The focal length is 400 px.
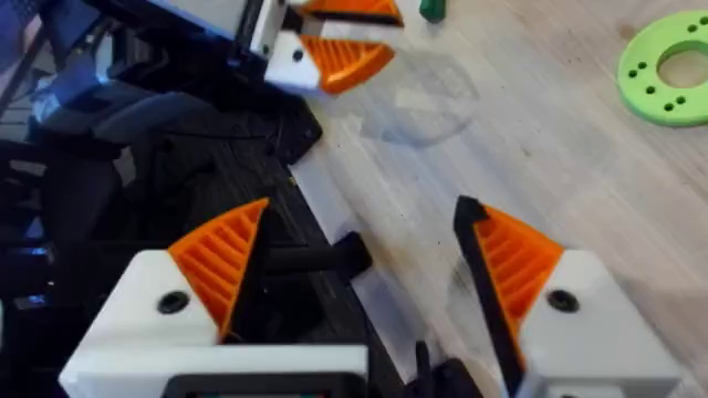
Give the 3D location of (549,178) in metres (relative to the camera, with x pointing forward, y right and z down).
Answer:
(0.370, 0.174, -0.013)

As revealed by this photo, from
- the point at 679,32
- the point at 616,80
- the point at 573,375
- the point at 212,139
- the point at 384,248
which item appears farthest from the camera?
the point at 212,139

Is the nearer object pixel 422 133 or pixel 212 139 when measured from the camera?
pixel 422 133

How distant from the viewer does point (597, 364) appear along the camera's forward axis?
0.090 m

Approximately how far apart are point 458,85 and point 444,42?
0.177 ft

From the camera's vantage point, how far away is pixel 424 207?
432mm

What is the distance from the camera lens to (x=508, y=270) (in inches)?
4.92

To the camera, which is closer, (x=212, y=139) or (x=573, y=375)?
(x=573, y=375)

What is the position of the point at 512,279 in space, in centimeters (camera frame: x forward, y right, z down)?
(12.0, 4.6, 2.6)

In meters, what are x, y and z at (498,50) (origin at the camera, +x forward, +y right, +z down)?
(0.407, 0.140, -0.144)

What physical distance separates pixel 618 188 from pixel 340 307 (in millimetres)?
1120

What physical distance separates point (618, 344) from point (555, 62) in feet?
1.138

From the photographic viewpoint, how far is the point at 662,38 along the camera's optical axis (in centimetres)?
32.0

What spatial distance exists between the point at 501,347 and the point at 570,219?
0.289 metres

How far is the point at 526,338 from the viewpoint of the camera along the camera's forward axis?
0.322 feet

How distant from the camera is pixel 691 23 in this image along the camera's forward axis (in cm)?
31.0

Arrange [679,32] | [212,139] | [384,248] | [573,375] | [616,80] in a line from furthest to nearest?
[212,139] → [384,248] → [616,80] → [679,32] → [573,375]

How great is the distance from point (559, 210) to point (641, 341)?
0.292 metres

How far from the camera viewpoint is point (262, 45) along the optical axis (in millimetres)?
310

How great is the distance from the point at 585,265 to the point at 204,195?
208.7 cm

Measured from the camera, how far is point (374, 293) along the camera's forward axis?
45.2 centimetres

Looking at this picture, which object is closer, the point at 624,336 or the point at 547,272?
the point at 624,336

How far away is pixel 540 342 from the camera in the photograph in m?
0.096
